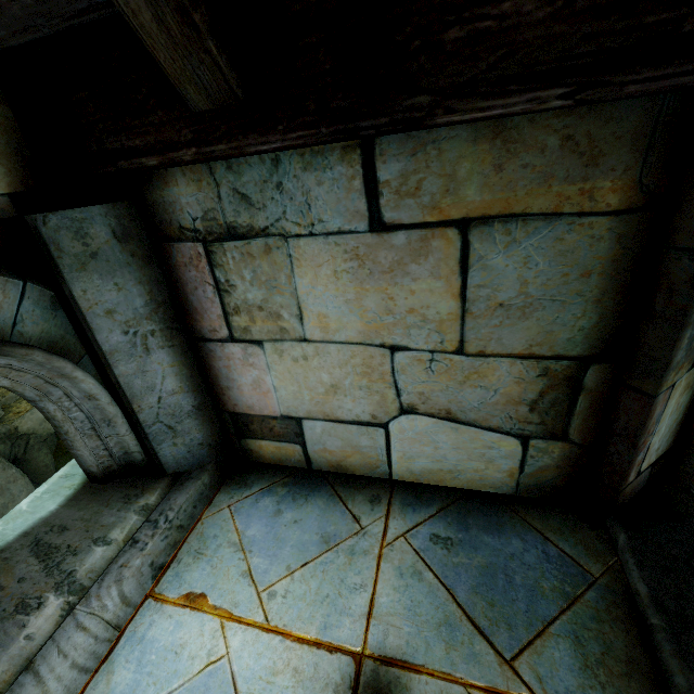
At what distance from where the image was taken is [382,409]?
5.03 feet

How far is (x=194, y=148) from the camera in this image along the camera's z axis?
1.11 m

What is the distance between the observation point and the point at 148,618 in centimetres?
131

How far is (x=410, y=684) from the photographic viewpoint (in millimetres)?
1062

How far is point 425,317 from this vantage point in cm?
127

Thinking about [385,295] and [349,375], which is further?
[349,375]

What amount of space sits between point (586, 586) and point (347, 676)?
34.6 inches

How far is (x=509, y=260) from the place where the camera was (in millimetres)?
1100

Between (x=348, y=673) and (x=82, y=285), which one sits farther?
(x=82, y=285)

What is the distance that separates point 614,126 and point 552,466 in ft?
3.99

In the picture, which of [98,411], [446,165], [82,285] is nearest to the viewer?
[446,165]

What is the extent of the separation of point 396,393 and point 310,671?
0.98 m

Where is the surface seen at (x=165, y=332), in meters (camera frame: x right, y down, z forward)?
(-0.76, -0.06, 1.45)

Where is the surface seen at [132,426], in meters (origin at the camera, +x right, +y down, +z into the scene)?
(-1.01, 0.38, 1.63)

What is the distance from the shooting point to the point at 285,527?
1575 mm

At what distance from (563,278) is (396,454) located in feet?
3.35

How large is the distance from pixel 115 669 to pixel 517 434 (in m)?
1.68

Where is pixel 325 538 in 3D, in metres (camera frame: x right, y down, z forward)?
(-0.09, 0.83, 1.51)

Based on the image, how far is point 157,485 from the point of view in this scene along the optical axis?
1.64 metres

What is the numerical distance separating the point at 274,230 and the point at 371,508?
1277 mm

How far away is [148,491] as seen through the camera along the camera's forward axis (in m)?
1.62

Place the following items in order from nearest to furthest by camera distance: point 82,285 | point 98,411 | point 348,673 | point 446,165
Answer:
point 446,165
point 348,673
point 82,285
point 98,411

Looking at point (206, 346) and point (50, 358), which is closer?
point (50, 358)
